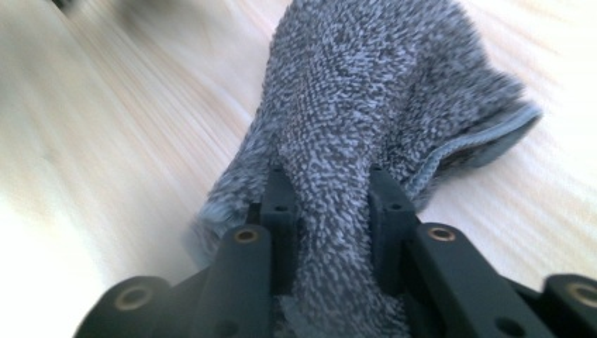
quick check: point (340, 218) or point (531, 123) closer to cam?
point (340, 218)
Given the cloth @ (393, 85) and point (148, 195), return the one farther from the camera.
point (148, 195)
Judge whether point (397, 164) lies more than 4.1 cm away from the camera. Answer yes or no.
yes
